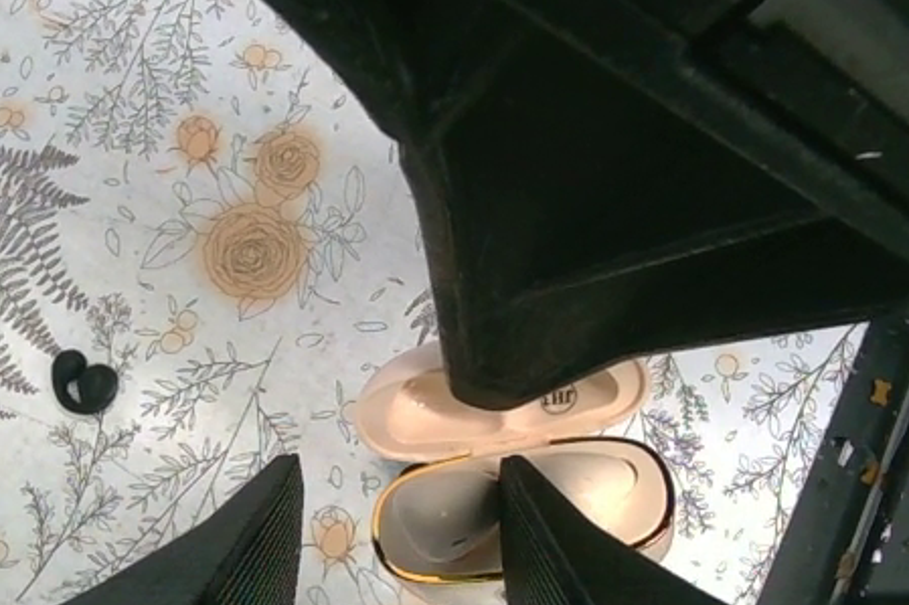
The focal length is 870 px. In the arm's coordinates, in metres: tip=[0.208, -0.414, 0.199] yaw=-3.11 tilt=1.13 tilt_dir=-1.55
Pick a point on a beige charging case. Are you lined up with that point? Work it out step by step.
Beige charging case: pixel (422, 427)
Spot straight below the gripper: (404, 468)
Error right in the picture ≈ 0.003 m
Error up in the picture ≈ 0.008 m
Picture right, in the arm's axes = (cos(yaw), sin(yaw)) = (cos(-3.11), sin(-3.11)) = (-1.000, -0.032)
Picture up, in the arm's axes = (-sin(yaw), cos(yaw)) = (0.032, -1.000)
Move = error right · picture right + error up · picture up = 0.003 · (-1.000, -0.032) + 0.008 · (0.032, -1.000) = (-0.003, -0.008) m
Target = tip + move = (0.208, -0.414) + (-0.003, -0.008) = (0.205, -0.422) m
Length of the move = √((-0.003)² + (-0.008)²) = 0.009 m
Lined up (within 0.02 m)? 0.009 < 0.02, so yes
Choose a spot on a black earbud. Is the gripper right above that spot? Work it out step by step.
Black earbud: pixel (75, 377)
Spot straight below the gripper: (404, 468)
Error right in the picture ≈ -0.127 m
Error up in the picture ≈ 0.058 m
Picture right, in the arm's axes = (cos(yaw), sin(yaw)) = (cos(-3.11), sin(-3.11)) = (-1.000, -0.032)
Picture up, in the arm's axes = (-sin(yaw), cos(yaw)) = (0.032, -1.000)
Move = error right · picture right + error up · picture up = -0.127 · (-1.000, -0.032) + 0.058 · (0.032, -1.000) = (0.129, -0.054) m
Target = tip + move = (0.208, -0.414) + (0.129, -0.054) = (0.337, -0.468) m
Length of the move = √(0.129² + (-0.054)²) = 0.140 m
Lined up (within 0.02 m)? 0.140 ≥ 0.02, so no
